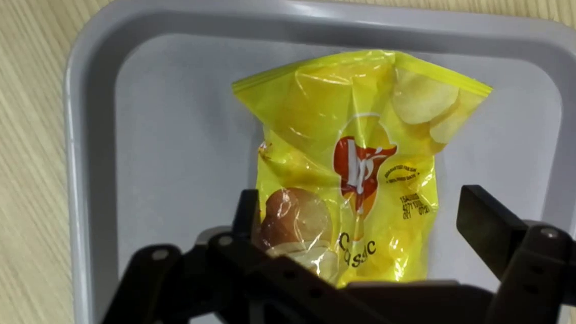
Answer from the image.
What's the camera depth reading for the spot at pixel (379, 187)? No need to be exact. Depth: 19 cm.
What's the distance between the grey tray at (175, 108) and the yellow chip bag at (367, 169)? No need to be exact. Around 11 cm, point to point.
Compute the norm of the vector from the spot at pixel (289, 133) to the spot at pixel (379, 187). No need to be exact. Roughly 5 cm in a straight line.
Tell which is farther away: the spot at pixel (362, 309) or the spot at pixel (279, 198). It would be the spot at pixel (279, 198).
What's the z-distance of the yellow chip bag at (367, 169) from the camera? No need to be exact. 18 cm.
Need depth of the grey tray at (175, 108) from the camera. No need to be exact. About 21 cm from the camera.
